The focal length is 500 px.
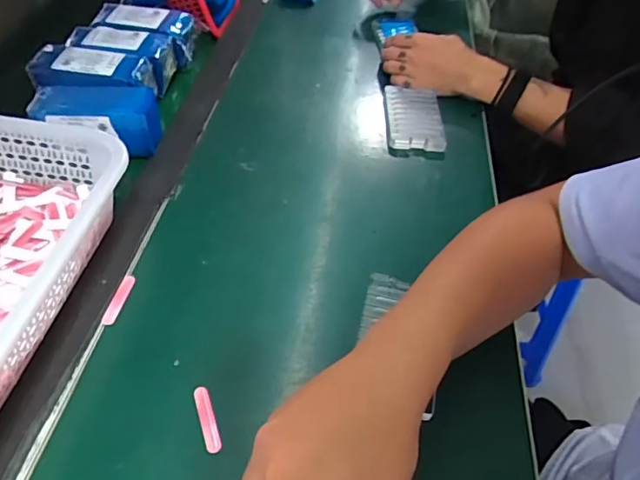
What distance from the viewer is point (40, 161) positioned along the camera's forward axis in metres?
0.489

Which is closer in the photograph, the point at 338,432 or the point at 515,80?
the point at 338,432

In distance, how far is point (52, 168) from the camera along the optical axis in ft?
1.617

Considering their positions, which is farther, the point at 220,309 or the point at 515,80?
the point at 515,80

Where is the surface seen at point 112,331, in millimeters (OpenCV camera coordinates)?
(-172, 76, 417)

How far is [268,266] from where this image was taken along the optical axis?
0.475m

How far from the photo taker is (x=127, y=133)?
0.556m

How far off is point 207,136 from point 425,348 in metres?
0.410

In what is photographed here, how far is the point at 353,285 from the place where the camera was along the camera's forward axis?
0.466m

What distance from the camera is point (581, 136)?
0.640 metres

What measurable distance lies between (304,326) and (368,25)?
0.607 meters

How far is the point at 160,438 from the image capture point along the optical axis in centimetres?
36.3

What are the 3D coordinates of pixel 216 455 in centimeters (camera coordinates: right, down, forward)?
(-7.3, 15.3, 35.7)

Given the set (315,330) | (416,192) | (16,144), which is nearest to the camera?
(315,330)

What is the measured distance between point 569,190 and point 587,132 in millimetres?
292

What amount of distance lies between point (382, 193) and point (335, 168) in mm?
64

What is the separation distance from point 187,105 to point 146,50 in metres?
0.085

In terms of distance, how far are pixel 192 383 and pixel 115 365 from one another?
0.063 m

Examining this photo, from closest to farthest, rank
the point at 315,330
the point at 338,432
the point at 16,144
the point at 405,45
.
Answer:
the point at 338,432 < the point at 315,330 < the point at 16,144 < the point at 405,45

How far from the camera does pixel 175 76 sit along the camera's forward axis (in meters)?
0.700

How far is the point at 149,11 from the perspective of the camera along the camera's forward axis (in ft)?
2.258

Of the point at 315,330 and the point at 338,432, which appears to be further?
the point at 315,330

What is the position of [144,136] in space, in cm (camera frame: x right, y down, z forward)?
(-19.4, -11.5, 55.7)
